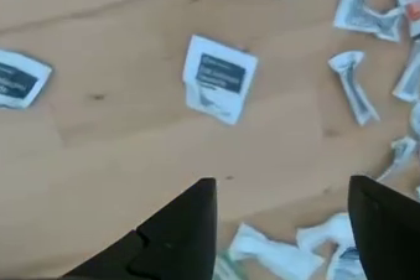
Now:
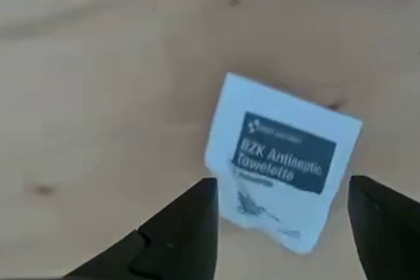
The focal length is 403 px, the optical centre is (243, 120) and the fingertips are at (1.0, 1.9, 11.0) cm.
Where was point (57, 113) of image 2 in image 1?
[106, 55]
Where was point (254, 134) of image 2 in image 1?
[206, 63]
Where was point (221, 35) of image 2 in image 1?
[188, 16]
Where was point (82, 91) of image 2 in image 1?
[118, 44]
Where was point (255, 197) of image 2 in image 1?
[208, 96]
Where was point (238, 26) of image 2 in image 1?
[197, 12]
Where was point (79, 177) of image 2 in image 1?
[118, 90]
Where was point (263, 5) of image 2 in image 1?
[209, 2]
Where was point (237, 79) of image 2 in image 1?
[197, 37]
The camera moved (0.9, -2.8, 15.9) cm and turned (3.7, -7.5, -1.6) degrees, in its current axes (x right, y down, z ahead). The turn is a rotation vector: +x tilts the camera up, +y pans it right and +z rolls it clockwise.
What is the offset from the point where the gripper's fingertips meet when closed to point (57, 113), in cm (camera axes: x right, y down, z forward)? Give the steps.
Same point in image 1: (106, 55)
Lens distortion: small
Corrected for the turn = (106, 55) rotated by (-3.7, 7.5, 1.6) degrees = (165, 80)
Parallax in x = 165 − 57 = 108 px
Pixels from centre = 165 − 243 = -78 px
Depth = (focal length × move right − pixels from centre × move ahead) ÷ parallax = (403 × 0.9 − (-78) × 15.9) ÷ 108 = (362.7 − (-1240.2)) ÷ 108 = 1602.9 ÷ 108 = 14.8 cm
Right of the camera = (x − centre x) × depth ÷ focal length = (57 − 243) × 14.8 ÷ 403 = -6.8 cm
Down from the camera = (y − centre y) × depth ÷ focal length = (113 − 120) × 14.8 ÷ 403 = -0.3 cm
From the fingertips = (right, down, depth) − fingertips = (-6.8, -0.3, 14.8) − (1.0, 1.9, 11.0) = (-7.8, -2.2, 3.8) cm
Between the fingers? no
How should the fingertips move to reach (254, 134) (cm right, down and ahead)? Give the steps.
Same point in image 1: (206, 63)
Lens distortion: small
Corrected for the turn = (206, 63) rotated by (-3.7, 7.5, 1.6) degrees = (260, 89)
Parallax in y = 89 − 134 = -45 px
Pixels from centre = 89 − 120 = -31 px
Depth = (focal length × move down − pixels from centre × move ahead) ÷ parallax = (403 × (-2.8) − (-31) × 15.9) ÷ (-45) = (-1128.4 − (-492.9)) ÷ (-45) = -635.5 ÷ (-45) = 14.1 cm
Right of the camera = (x − centre x) × depth ÷ focal length = (254 − 243) × 14.1 ÷ 403 = 0.4 cm
Down from the camera = (y − centre y) × depth ÷ focal length = (134 − 120) × 14.1 ÷ 403 = 0.5 cm
From the fingertips = (right, down, depth) − fingertips = (0.4, 0.5, 14.1) − (1.0, 1.9, 11.0) = (-0.6, -1.4, 3.1) cm
Between the fingers? no
